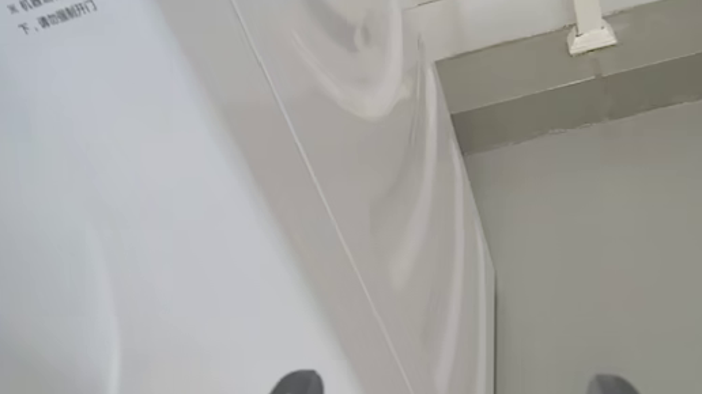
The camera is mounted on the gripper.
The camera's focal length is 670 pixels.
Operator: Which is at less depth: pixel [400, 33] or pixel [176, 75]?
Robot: pixel [176, 75]
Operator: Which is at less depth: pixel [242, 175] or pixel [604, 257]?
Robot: pixel [242, 175]
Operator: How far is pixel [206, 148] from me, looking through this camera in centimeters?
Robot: 23.3 cm
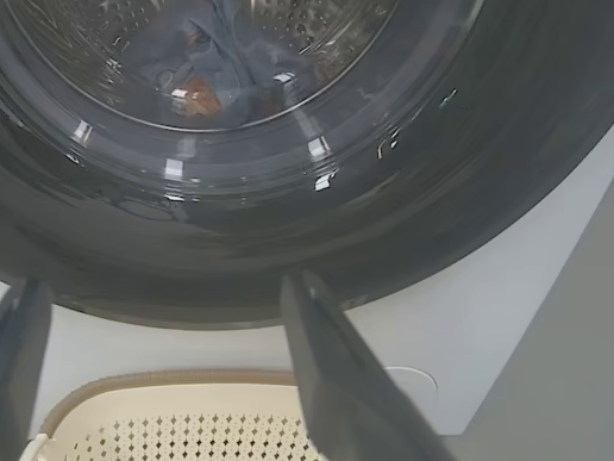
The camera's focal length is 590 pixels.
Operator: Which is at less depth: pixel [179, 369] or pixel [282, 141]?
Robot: pixel [282, 141]
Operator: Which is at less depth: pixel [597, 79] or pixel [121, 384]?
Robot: pixel [597, 79]
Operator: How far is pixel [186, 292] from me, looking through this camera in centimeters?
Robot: 36.4 cm
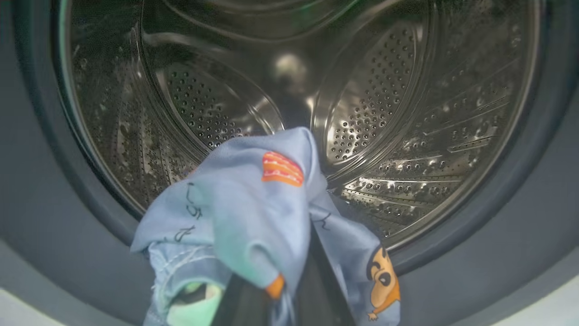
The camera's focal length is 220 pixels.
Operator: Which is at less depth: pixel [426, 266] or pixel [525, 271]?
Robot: pixel [525, 271]
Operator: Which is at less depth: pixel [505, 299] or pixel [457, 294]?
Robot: pixel [505, 299]
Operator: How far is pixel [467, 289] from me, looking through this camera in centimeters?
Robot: 13.2 cm
